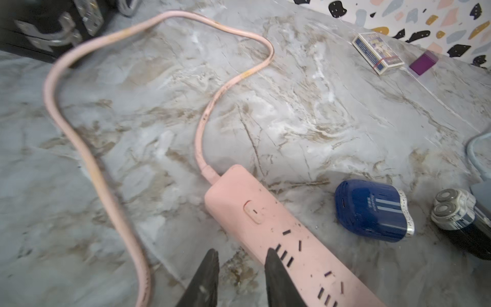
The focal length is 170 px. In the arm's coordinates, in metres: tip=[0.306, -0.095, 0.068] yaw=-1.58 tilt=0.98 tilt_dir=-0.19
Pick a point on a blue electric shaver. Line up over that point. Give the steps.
Blue electric shaver: pixel (371, 210)
Spot straight below the gripper: (225, 256)
Error right in the picture ≈ 0.133 m
Error up in the picture ≈ 0.036 m
Picture right, in the arm's axes = (cos(yaw), sin(yaw)) = (cos(-1.58), sin(-1.58)) = (-0.009, -1.000)
Picture up, in the arm's axes = (-sin(yaw), cos(yaw)) = (1.000, -0.009)
Move = error right * picture right + error up * picture up = 0.133 * (-0.009, -1.000) + 0.036 * (1.000, -0.009) = (0.035, -0.133) m
New position = tip + move = (0.306, -0.095) + (0.035, -0.133) = (0.341, -0.228) m
Length of the move = sqrt(0.035^2 + (-0.133)^2) = 0.138 m
Lined up already (within 0.02 m)? 0.138 >= 0.02, so no
